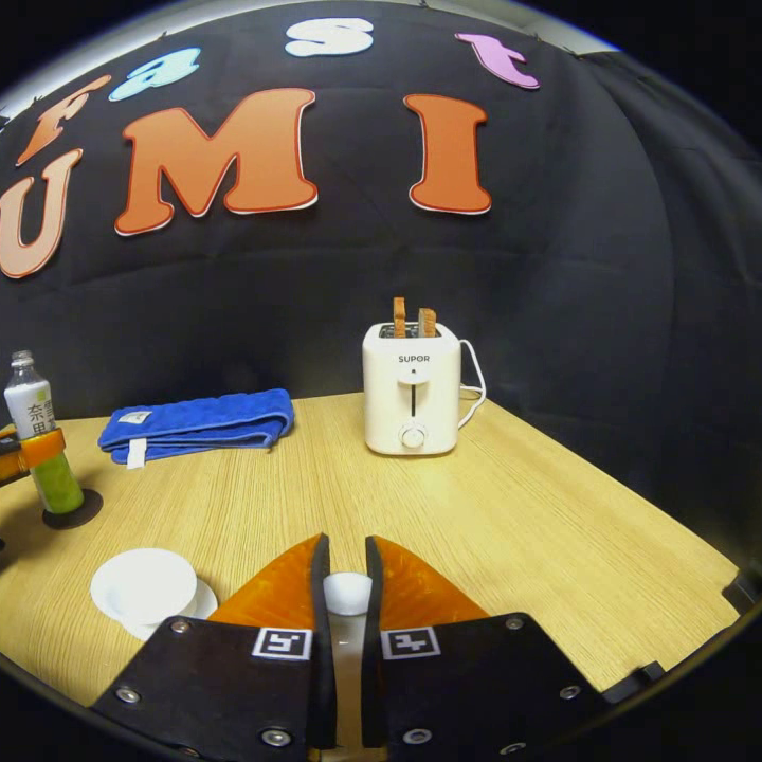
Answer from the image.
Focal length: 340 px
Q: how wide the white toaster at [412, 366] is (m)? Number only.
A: 0.123
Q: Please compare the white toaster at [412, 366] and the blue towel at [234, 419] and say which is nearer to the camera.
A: white toaster
